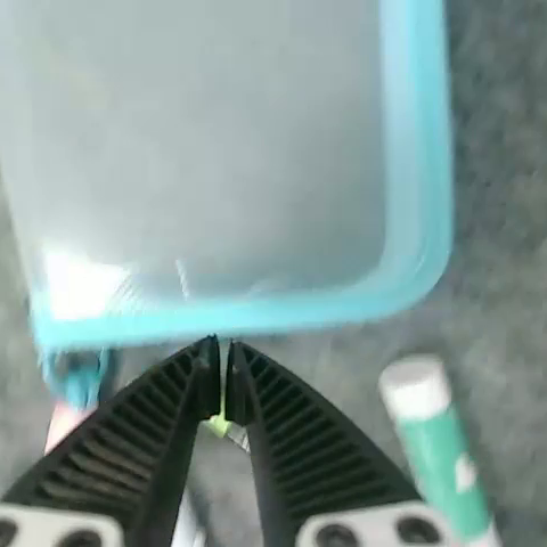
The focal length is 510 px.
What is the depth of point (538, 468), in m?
0.179
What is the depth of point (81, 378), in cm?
18.0
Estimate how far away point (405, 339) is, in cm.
17.4
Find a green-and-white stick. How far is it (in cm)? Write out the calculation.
Position in the image: (439, 445)
Edges: (409, 466), (467, 446)
Size in pixels = √((467 - 409)² + (466 - 446)²) = 61 px
Actual size ≈ 2.0 cm
Distance from the camera = focal length · actual size / size in pixels = 510 · 2.0 / 61 = 16.7 cm
